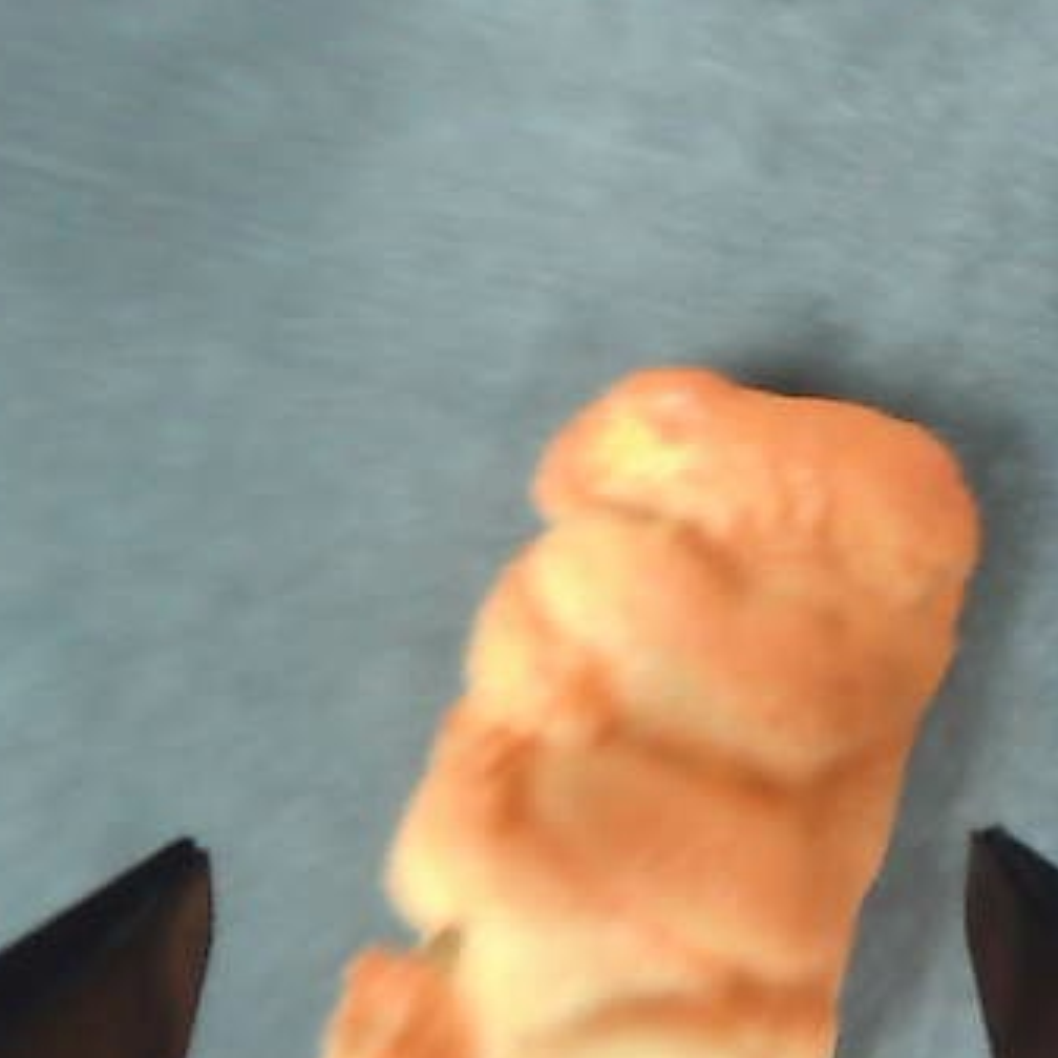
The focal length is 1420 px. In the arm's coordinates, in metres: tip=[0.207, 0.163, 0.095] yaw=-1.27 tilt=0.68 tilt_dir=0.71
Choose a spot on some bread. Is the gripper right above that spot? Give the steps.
Bread: pixel (656, 832)
Spot straight below the gripper: (691, 885)
Gap right in the image: about -0.003 m
Gap up in the image: about 0.006 m
Image right, in the arm's axes = (cos(yaw), sin(yaw)) = (cos(-1.27), sin(-1.27)) = (0.296, -0.955)
Image up, in the arm's axes = (-sin(yaw), cos(yaw)) = (0.955, 0.296)
Move = gap right * image right + gap up * image up = -0.003 * (0.296, -0.955) + 0.006 * (0.955, 0.296) = (0.005, 0.005) m
Target = tip + move = (0.207, 0.163) + (0.005, 0.005) = (0.212, 0.168) m
Length of the move = sqrt(0.005^2 + 0.005^2) = 0.007 m
Lined up (within 0.02 m)? 0.007 < 0.02, so yes
